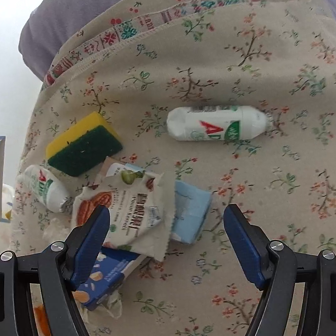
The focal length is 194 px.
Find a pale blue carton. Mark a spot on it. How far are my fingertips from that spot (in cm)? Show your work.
Where the fingertips would meet: pixel (168, 210), depth ≈ 12.9 cm
Pale blue carton: pixel (191, 213), depth ≈ 15.9 cm
Ahead = object depth - fingertip depth = 15.9 - 12.9 = 3.0 cm
Right of the fingertips ≈ 1.9 cm
Down from the fingertips ≈ 1.1 cm
Distance = √(ahead² + right² + down²) = √(3.0² + 1.9² + 1.1²) = 3.7 cm
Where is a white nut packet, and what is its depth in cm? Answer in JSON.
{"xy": [128, 213], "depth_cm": 15.8}
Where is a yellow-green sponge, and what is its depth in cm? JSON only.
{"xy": [84, 143], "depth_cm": 20.6}
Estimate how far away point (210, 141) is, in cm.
22.3
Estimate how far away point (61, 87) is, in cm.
24.3
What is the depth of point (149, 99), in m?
0.219
